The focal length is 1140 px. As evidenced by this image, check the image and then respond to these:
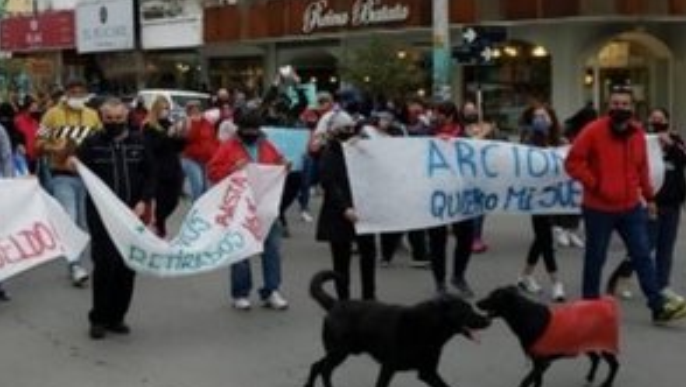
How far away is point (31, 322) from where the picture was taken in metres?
8.93

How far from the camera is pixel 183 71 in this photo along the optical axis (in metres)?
36.8

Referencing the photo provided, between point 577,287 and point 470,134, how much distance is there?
7.78 feet

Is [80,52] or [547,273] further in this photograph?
[80,52]

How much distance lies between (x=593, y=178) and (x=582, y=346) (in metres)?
2.18

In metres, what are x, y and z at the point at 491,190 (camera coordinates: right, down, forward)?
(1.35, -0.04, 10.76)

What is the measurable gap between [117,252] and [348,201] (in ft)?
6.08

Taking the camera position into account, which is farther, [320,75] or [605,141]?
[320,75]

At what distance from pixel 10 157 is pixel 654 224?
6.12m

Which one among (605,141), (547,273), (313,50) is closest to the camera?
(605,141)

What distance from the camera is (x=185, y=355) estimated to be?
7.89 meters

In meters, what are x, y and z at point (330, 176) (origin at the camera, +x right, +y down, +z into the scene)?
(-0.10, -0.14, 9.08)

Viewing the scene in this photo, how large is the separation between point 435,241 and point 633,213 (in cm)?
192

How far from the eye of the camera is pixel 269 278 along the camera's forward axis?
31.3ft

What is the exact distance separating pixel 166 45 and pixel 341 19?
10657 millimetres

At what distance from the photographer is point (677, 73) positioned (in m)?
24.1

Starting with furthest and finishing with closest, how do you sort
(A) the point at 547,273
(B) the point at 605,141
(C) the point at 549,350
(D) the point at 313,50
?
(D) the point at 313,50 → (A) the point at 547,273 → (B) the point at 605,141 → (C) the point at 549,350

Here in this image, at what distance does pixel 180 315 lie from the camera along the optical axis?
9.20m

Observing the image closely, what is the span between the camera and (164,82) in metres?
37.8

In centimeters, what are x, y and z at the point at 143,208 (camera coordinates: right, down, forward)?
(-156, 12, 883)

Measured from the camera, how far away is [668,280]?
1042 centimetres

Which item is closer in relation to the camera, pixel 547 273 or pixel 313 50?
pixel 547 273

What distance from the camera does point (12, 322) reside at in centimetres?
893
